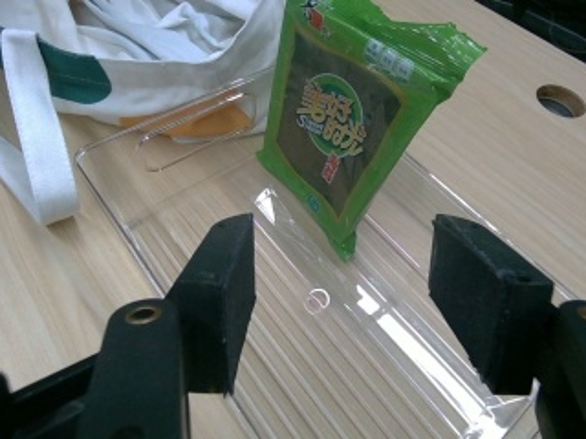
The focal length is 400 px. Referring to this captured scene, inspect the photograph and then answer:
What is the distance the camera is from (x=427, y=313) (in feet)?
0.845

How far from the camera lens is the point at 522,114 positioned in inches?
14.59

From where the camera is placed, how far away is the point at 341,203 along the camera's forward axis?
0.824 feet

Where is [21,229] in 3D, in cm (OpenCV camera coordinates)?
(-18.7, 0.7, 28.1)

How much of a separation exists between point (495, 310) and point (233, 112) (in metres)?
0.269

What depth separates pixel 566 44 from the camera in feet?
4.825

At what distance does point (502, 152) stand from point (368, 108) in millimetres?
194

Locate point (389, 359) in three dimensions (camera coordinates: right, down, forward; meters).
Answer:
(0.059, 0.086, 0.241)

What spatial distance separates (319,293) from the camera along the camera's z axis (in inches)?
10.35

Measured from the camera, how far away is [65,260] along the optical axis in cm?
26.9

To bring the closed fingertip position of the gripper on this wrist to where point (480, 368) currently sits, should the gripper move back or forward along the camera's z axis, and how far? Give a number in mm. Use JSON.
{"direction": "back", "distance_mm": 34}

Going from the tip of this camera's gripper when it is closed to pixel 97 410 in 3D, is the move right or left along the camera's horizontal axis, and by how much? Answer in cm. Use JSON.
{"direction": "left", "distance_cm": 3.8}

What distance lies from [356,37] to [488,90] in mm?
254

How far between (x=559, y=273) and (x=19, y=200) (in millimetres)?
394

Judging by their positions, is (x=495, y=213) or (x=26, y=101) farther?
(x=495, y=213)

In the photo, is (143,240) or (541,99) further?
(541,99)

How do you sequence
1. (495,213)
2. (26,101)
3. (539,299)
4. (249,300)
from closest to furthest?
(539,299)
(249,300)
(26,101)
(495,213)

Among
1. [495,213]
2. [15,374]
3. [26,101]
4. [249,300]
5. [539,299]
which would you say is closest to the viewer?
[539,299]

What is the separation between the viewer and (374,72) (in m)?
0.198

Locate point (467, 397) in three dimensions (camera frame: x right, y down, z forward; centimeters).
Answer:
(10.3, 10.5, 23.0)

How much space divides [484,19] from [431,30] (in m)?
0.358

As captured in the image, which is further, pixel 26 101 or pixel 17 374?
pixel 26 101

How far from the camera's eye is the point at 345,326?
0.251 m

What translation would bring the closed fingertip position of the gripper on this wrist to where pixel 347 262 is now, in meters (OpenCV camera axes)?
(0.024, 0.023, 0.164)

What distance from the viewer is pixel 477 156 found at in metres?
0.338

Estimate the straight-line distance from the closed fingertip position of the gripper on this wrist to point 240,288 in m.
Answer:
0.038

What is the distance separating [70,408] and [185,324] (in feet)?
0.070
